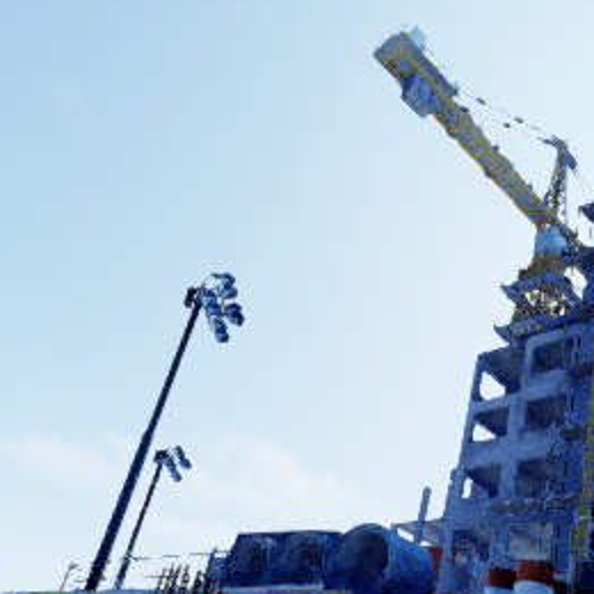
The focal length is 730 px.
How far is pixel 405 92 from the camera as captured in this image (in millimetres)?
60044

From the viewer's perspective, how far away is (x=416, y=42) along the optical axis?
197ft

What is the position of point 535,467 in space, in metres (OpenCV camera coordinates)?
(14.56, 10.36, 42.00)

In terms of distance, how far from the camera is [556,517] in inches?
1435

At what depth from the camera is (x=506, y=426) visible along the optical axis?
4718 centimetres

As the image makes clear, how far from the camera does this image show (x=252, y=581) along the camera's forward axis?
15701 mm

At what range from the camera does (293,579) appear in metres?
14.3

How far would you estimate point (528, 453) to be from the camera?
40.4m

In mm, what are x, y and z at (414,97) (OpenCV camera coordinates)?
(9537, -15038, 59897)

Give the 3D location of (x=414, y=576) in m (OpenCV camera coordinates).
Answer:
(2.05, 4.87, 11.92)

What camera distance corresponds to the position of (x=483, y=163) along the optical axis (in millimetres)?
66065

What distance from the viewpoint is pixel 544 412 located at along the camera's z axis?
4438 cm
